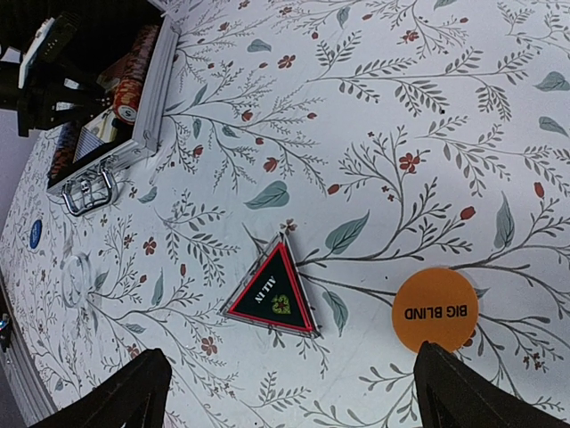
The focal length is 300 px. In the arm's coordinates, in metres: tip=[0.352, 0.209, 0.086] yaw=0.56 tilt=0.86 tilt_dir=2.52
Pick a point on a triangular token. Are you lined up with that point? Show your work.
Triangular token: pixel (270, 299)
Going straight down, the gripper lands at: (345, 344)
Offset right in the image ≈ -0.046 m
Offset up in the image ≈ 0.029 m
Image right, in the arm's axes = (cos(yaw), sin(yaw)) = (cos(0.56), sin(0.56)) = (0.847, 0.531)
Image up, in the arm's axes = (-sin(yaw), cos(yaw)) = (-0.531, 0.847)
Move = offset right × image right + offset up × image up = -0.046 × (0.847, 0.531) + 0.029 × (-0.531, 0.847) = (-0.054, 0.000) m
New position = tip + move = (0.352, 0.209) + (-0.054, 0.000) = (0.298, 0.209) m
Distance to move = √((-0.054)² + 0.000²) = 0.054 m
Lined up (within 0.02 m)? 0.054 ≥ 0.02, so no
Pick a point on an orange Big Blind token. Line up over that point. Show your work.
Orange Big Blind token: pixel (436, 303)
Going straight down, the gripper lands at: (345, 344)
Offset right in the image ≈ 0.053 m
Offset up in the image ≈ 0.019 m
Image right, in the arm's axes = (cos(yaw), sin(yaw)) = (cos(0.56), sin(0.56)) = (0.847, 0.531)
Image up, in the arm's axes = (-sin(yaw), cos(yaw)) = (-0.531, 0.847)
Move = offset right × image right + offset up × image up = 0.053 × (0.847, 0.531) + 0.019 × (-0.531, 0.847) = (0.035, 0.044) m
New position = tip + move = (0.352, 0.209) + (0.035, 0.044) = (0.387, 0.253) m
Distance to move = √(0.035² + 0.044²) = 0.056 m
Already lined up (within 0.02 m)? 0.056 ≥ 0.02, so no
